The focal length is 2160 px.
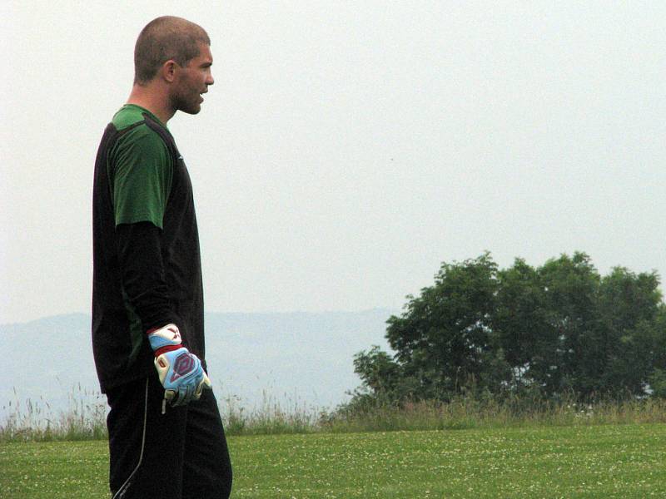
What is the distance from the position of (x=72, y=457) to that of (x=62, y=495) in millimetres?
6133

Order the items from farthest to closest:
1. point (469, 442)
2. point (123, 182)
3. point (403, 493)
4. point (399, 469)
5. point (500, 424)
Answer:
point (500, 424) → point (469, 442) → point (399, 469) → point (403, 493) → point (123, 182)

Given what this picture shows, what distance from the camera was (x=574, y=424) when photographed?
33687mm

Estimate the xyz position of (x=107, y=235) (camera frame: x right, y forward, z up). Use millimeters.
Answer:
(-717, 6883, 44)

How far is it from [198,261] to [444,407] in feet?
86.2

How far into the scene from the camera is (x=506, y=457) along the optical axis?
74.0ft

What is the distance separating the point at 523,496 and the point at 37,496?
4156mm

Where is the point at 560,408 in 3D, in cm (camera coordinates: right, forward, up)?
(366, 3475, -256)

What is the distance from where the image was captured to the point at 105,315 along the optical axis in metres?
6.88

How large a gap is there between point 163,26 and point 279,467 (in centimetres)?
1445

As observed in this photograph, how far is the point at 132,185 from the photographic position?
6.61 metres

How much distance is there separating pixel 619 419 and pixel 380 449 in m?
11.2

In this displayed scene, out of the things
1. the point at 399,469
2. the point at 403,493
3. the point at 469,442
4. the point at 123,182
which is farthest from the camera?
the point at 469,442

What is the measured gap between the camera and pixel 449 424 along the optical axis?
105ft

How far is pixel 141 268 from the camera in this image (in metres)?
6.51

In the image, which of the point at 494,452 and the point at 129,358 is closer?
the point at 129,358

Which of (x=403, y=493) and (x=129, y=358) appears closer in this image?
(x=129, y=358)

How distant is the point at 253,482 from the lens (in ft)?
62.8

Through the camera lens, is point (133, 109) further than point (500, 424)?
No

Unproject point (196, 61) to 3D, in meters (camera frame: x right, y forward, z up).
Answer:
(-0.45, 7.07, 0.61)

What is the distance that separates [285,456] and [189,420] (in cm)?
1615

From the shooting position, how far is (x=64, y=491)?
18672 millimetres

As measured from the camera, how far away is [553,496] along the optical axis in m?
16.8
